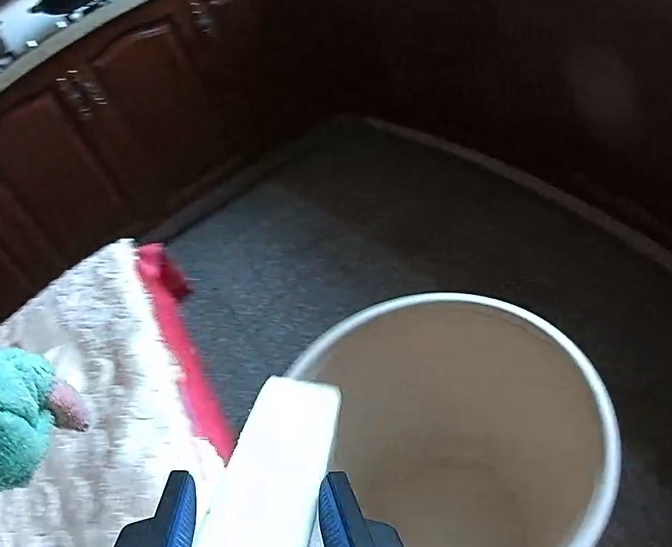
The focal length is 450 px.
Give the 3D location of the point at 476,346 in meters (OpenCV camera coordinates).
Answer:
(0.128, 0.060, 0.394)

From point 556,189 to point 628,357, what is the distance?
0.502m

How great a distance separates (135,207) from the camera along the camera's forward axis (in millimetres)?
1366

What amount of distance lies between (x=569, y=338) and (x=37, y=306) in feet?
3.025

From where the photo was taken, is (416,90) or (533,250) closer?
(533,250)

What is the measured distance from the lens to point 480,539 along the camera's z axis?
1.341 feet

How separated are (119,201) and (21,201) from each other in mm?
317

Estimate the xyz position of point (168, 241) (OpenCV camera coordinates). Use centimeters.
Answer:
(-56.5, -12.3, 149.2)

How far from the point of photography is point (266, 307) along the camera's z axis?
1136mm

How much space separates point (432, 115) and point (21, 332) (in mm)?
1281

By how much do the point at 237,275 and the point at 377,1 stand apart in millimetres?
926

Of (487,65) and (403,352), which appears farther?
(487,65)

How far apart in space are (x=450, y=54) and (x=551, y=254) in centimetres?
57.8

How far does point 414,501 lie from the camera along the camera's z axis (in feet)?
1.508

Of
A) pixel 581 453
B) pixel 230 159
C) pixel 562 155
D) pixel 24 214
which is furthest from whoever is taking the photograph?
pixel 230 159

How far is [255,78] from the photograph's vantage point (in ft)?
4.662

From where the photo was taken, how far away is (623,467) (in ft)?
2.073

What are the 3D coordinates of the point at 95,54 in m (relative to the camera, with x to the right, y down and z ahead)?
(-0.643, -0.680, 1.088)

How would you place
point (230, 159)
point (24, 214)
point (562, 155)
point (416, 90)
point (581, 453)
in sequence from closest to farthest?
1. point (581, 453)
2. point (562, 155)
3. point (24, 214)
4. point (416, 90)
5. point (230, 159)

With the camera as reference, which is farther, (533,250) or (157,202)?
(157,202)

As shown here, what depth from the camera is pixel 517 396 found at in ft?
1.302

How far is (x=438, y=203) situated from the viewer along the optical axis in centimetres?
125.7

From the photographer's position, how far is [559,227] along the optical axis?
107.2 cm
